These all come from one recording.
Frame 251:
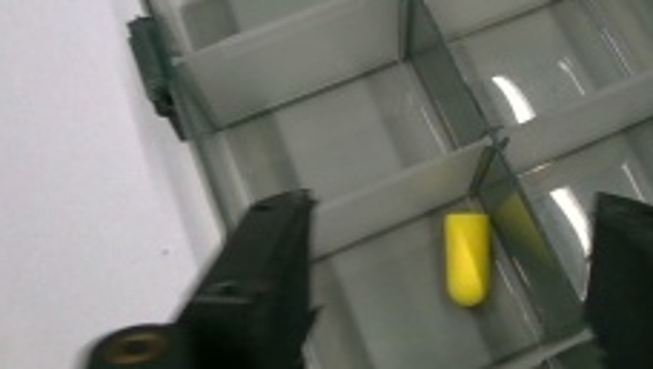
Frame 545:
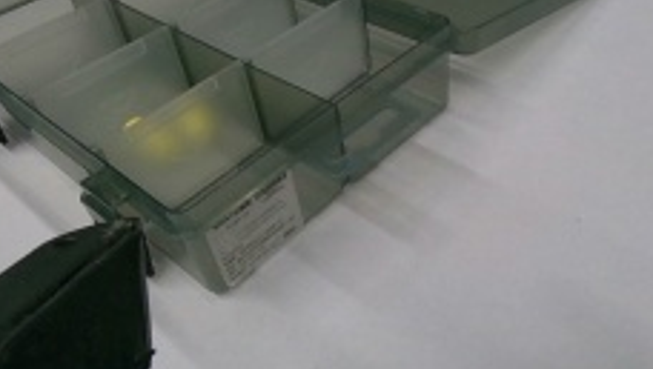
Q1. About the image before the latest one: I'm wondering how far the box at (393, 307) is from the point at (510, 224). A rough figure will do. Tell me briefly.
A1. 41 mm

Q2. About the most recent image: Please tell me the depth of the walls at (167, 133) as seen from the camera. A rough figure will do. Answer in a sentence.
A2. The walls at (167, 133) sit about 223 mm away.

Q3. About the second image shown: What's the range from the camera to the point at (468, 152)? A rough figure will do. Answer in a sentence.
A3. It's about 241 mm away.

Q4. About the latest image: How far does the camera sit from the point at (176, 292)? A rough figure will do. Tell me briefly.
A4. Looks like 214 mm.

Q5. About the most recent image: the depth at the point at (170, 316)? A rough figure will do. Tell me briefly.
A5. Roughly 208 mm.

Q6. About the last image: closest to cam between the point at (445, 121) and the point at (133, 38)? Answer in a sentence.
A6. The point at (445, 121) is nearer.

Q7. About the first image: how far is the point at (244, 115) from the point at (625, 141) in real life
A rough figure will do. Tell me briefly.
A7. ~114 mm

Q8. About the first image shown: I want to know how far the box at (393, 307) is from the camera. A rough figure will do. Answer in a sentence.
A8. I'd estimate 172 mm.

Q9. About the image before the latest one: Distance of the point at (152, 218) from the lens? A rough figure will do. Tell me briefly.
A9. Around 188 mm.

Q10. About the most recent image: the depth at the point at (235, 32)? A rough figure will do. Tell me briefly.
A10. Estimated at 287 mm.

